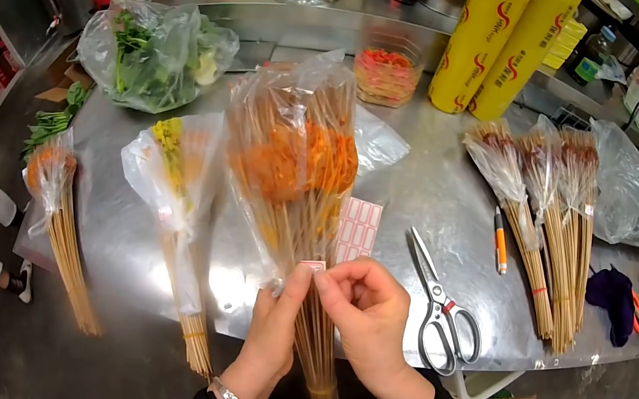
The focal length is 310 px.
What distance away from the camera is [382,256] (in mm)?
442

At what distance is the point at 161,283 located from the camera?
1.296 feet

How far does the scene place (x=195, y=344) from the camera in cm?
33.4

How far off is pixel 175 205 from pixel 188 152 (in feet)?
0.295

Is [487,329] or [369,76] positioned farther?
[369,76]

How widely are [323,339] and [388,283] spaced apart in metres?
0.105

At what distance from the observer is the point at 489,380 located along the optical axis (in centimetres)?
64.1

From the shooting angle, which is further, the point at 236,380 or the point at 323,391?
the point at 323,391

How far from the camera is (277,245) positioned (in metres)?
0.261

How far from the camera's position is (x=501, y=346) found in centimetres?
38.0

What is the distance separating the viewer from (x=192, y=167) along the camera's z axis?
16.98 inches

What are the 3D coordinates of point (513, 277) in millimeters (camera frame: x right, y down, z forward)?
(327, 124, 437)

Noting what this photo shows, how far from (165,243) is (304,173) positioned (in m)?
0.268

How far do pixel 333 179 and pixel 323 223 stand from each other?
0.128 ft

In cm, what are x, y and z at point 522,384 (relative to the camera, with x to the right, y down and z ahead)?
(82.8, 73.0, 89.1)

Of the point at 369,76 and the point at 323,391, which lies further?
the point at 369,76

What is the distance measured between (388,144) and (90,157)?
22.79 inches

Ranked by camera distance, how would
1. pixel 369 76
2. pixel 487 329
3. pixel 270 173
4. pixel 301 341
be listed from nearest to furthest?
pixel 270 173
pixel 301 341
pixel 487 329
pixel 369 76

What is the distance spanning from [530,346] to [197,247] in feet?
1.768

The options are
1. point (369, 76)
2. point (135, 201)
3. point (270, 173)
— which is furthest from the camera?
point (369, 76)

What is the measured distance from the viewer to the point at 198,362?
32.3 centimetres

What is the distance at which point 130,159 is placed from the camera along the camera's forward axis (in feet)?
1.431

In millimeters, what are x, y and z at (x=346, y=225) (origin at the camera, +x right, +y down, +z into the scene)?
(40, 38, 460)
